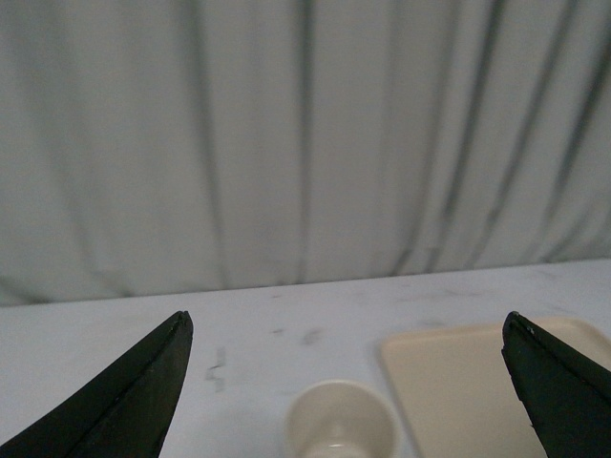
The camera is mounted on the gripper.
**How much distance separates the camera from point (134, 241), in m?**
0.53 meters

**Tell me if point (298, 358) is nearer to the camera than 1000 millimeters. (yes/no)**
Yes

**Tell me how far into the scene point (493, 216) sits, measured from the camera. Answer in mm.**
586 millimeters

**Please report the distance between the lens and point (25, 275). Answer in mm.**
539 millimeters

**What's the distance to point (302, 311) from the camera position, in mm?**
559 millimeters

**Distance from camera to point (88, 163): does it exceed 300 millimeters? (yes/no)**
Yes

